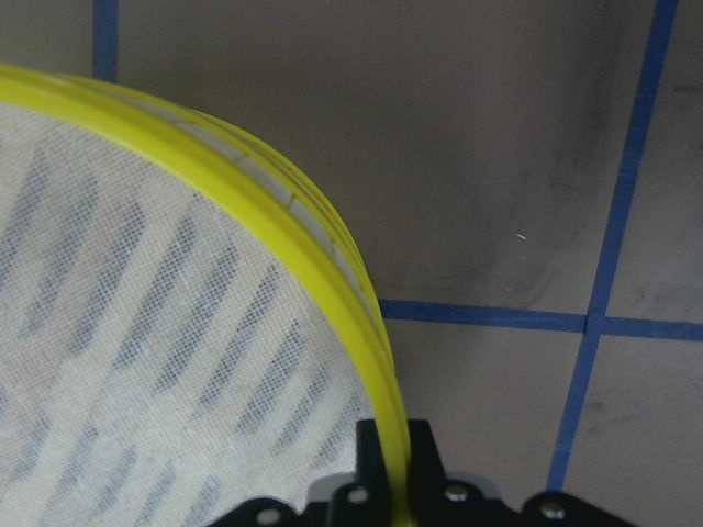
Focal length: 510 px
Which sits in front relative to the camera, pixel column 309, row 349 or pixel column 257, row 233? Pixel column 257, row 233
Which sits in front relative to the camera, pixel column 325, row 345 or pixel column 425, row 416? Pixel column 325, row 345
Which sits in front relative to the camera, pixel column 261, row 475 or pixel column 212, row 48? Pixel column 261, row 475
